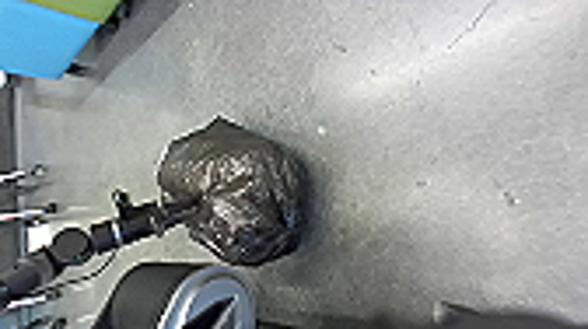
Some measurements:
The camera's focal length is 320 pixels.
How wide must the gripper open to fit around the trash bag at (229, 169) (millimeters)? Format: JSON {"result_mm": 233}
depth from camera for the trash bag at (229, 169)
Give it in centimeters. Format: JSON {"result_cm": 59.5}
